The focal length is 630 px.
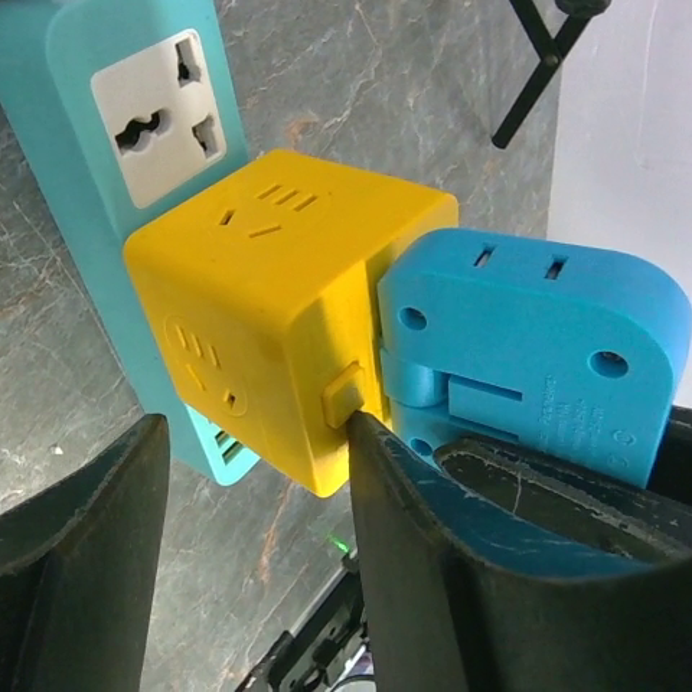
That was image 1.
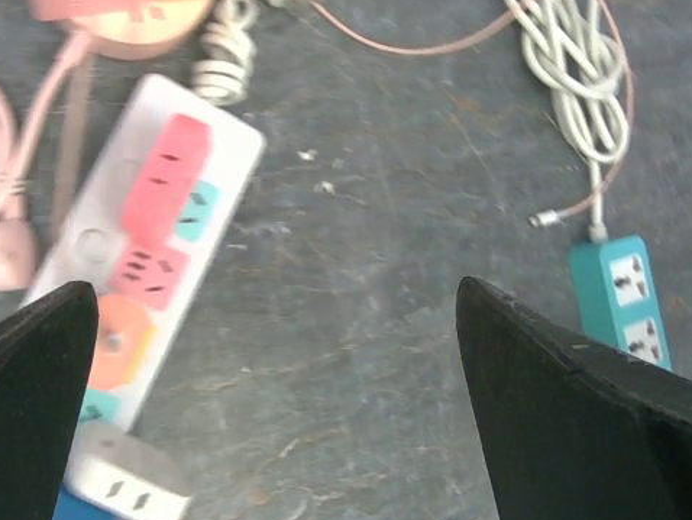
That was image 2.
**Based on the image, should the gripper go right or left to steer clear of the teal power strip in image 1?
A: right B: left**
A: right

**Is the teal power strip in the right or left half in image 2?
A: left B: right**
B: right

